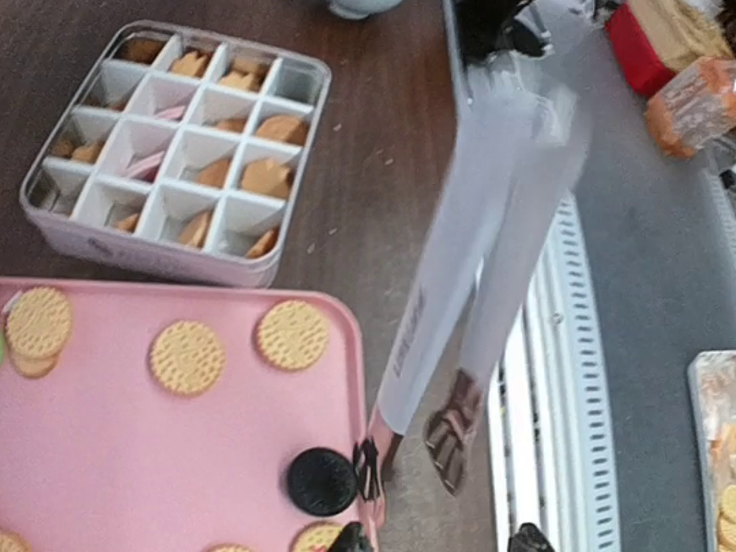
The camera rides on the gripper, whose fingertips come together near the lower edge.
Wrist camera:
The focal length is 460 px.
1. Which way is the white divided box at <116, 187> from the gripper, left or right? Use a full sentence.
With respect to the fingers, the white divided box at <116, 187> is located on the left.
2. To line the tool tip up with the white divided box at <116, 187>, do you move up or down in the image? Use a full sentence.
In the camera picture, the jaws need to travel toward the white divided box at <116, 187> by going up.
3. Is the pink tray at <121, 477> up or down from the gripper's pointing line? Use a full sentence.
In the end effector's frame, pointing straight at the pink tray at <121, 477> requires the gripper to move down.
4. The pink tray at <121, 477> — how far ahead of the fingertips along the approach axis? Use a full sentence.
The gripper's remaining advance to be level with the pink tray at <121, 477> is 9.6 centimetres.
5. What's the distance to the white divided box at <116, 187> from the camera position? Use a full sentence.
From where the picture was taken, the white divided box at <116, 187> is about 23.5 centimetres away.
